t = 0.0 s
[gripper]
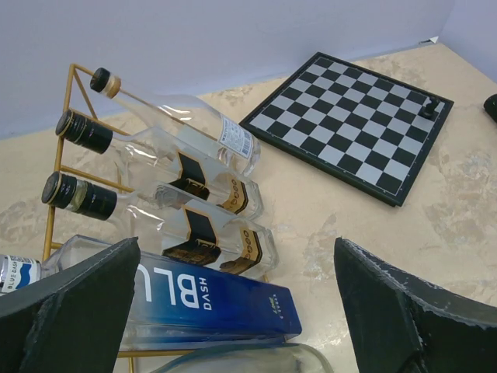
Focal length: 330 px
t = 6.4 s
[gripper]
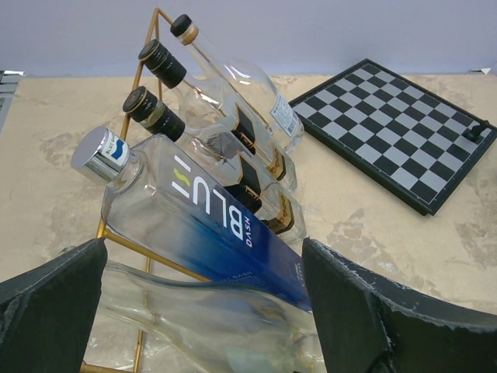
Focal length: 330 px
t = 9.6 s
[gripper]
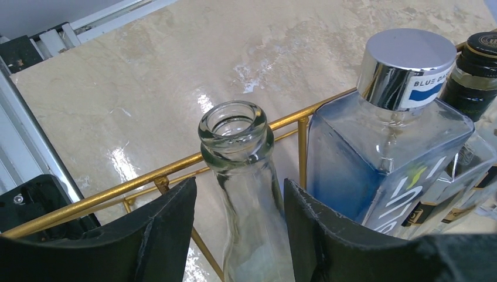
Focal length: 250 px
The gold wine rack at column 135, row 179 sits 4.9 inches from the camera.
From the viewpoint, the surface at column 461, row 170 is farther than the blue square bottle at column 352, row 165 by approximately 2.7 inches.
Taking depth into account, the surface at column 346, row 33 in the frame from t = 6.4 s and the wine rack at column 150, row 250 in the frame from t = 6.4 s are 27.2 inches apart.
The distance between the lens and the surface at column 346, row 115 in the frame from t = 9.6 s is 5.0 inches.
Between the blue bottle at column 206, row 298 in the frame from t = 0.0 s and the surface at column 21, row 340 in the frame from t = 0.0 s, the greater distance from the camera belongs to the blue bottle at column 206, row 298 in the frame from t = 0.0 s.
